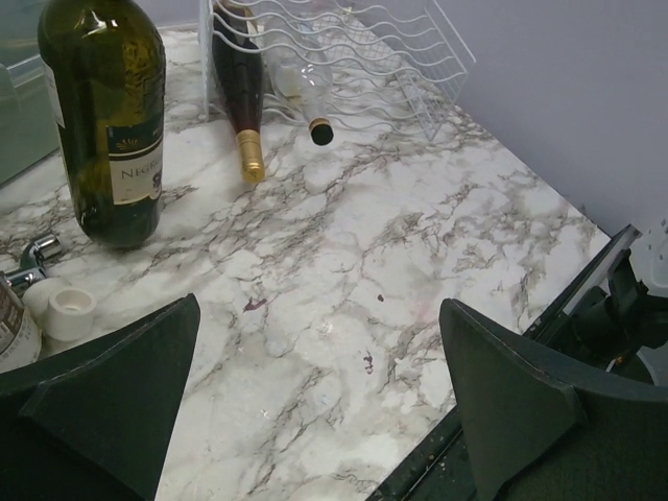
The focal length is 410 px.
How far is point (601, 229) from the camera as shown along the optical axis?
0.740 m

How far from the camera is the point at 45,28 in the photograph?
244 millimetres

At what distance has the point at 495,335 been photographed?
0.106 m

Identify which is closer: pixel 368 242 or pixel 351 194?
pixel 368 242

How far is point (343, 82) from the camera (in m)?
0.729

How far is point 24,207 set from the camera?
1.364 feet

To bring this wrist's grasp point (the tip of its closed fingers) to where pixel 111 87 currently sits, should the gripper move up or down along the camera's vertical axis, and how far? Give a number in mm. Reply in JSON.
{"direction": "up", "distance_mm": 129}

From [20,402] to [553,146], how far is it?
852mm

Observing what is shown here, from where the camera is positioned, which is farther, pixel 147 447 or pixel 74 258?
pixel 74 258

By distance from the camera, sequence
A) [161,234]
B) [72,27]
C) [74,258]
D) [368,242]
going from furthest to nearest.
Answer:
[368,242], [161,234], [74,258], [72,27]

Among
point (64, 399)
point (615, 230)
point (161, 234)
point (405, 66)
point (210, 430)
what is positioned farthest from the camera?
point (405, 66)

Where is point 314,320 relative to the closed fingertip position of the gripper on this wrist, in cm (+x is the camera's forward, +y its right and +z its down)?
(29.0, -1.8, 5.1)

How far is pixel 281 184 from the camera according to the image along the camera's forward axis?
54.0 cm

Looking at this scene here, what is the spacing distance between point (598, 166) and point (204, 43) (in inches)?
26.55

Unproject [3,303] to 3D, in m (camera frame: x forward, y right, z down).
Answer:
(0.253, -0.209, 0.030)

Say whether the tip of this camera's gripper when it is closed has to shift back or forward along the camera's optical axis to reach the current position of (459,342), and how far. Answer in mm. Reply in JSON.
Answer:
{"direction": "back", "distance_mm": 21}

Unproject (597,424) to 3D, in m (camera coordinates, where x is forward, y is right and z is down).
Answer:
(0.062, 0.040, 0.026)

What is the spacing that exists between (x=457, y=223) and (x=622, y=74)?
0.363 m

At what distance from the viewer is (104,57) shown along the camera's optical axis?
0.253 m

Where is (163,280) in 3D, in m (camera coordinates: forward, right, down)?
(0.415, -0.177, 0.025)

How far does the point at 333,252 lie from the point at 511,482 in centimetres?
41.5

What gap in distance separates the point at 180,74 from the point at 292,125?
0.185 m

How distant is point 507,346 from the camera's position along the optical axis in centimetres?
9.8

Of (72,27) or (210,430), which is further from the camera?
(210,430)

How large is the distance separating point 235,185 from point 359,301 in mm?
214

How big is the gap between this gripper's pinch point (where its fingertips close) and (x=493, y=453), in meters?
0.073

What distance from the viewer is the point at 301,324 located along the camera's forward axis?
1.418ft
